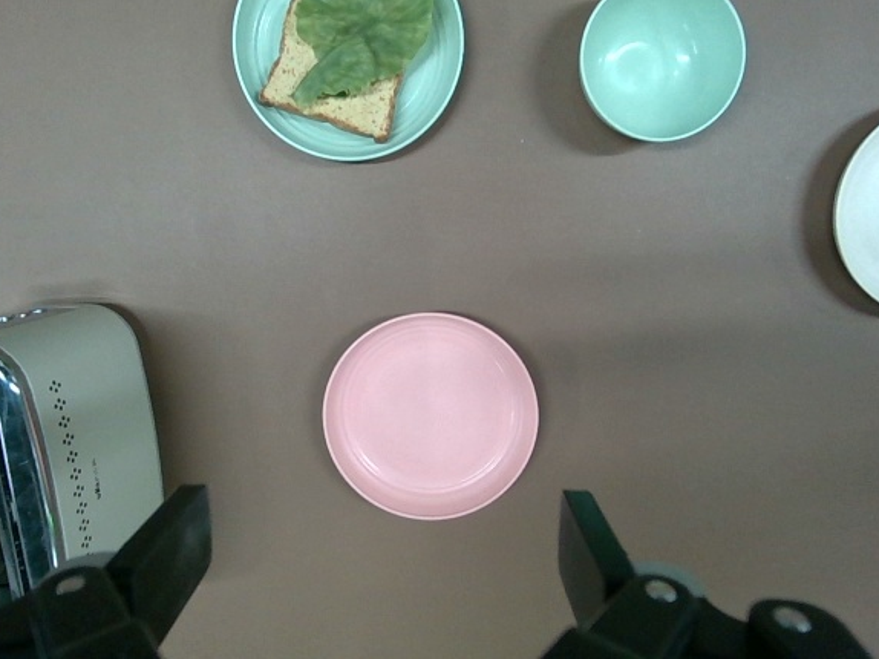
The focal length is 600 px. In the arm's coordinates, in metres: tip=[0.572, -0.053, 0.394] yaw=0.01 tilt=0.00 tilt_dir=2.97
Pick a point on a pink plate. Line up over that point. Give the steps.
Pink plate: at (429, 405)
Going straight down, the gripper lands at: (414, 328)
Gap right in the picture ≈ 0.013 m
Gap up in the picture ≈ -0.075 m
Picture right, in the arm's axes = (cos(yaw), sin(yaw)) = (cos(0.01), sin(0.01)) = (1.000, 0.010)
Picture up, in the arm's axes = (-sin(yaw), cos(yaw)) = (-0.010, 1.000)
Move = gap right * picture right + gap up * picture up = 0.013 * (1.000, 0.010) + (-0.075) * (-0.010, 1.000) = (0.014, -0.075) m
Goal = tip + move = (0.572, -0.053) + (0.014, -0.075) = (0.586, -0.128) m
Distance to move = sqrt(0.014^2 + (-0.075)^2) = 0.076 m
Lined up to begin with (within 0.02 m)? 0.076 >= 0.02, so no
